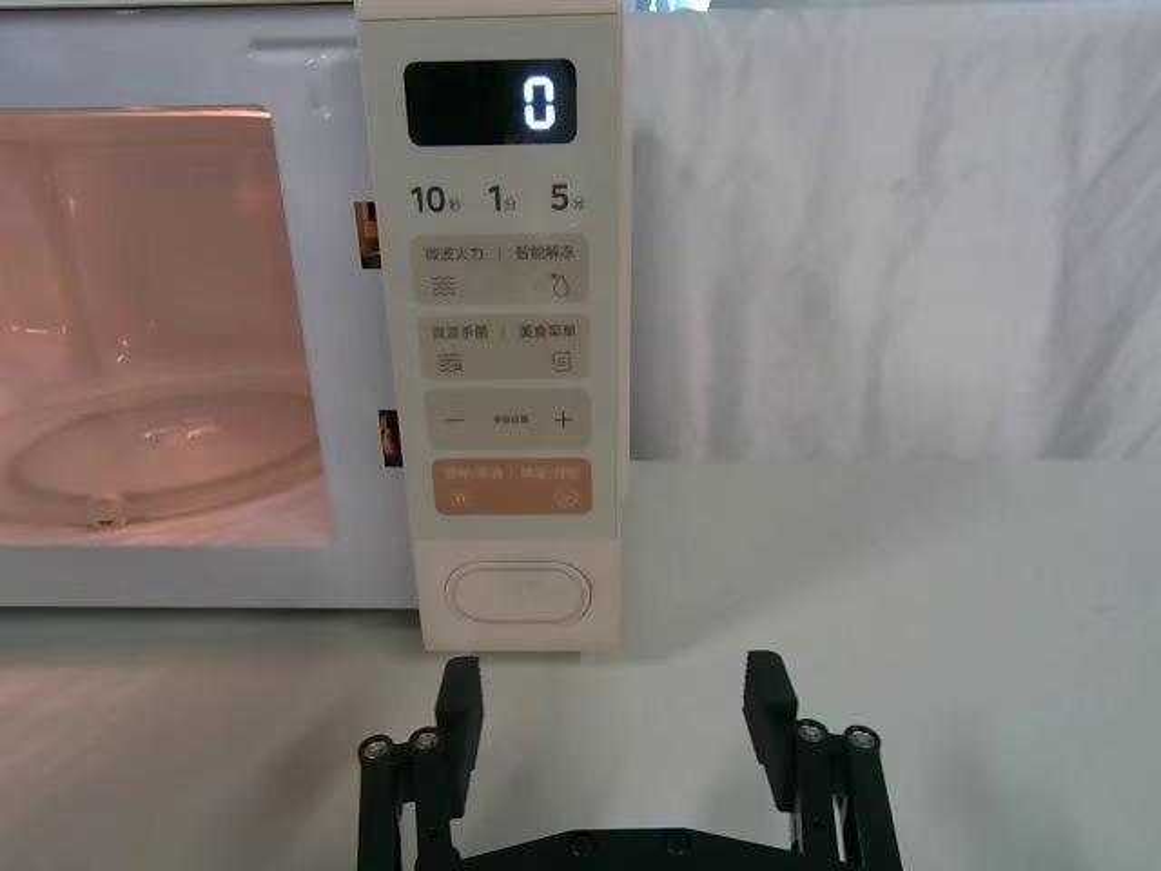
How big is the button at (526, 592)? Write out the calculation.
True size ≈ 5.7 cm
Edge pixels: (447, 592), (590, 592)
Size in pixels = 590 − 447 = 143 px
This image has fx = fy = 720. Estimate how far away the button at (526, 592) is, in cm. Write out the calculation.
Distance = focal length × true size / size in pixels = 720 × 5.7 / 143 = 28.7 cm
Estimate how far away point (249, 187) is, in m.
0.496
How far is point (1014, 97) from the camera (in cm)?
49.0
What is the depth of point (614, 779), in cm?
25.0
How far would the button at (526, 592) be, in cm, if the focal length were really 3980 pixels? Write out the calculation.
Distance = focal length × true size / size in pixels = 3980 × 5.7 / 143 = 158.6 cm
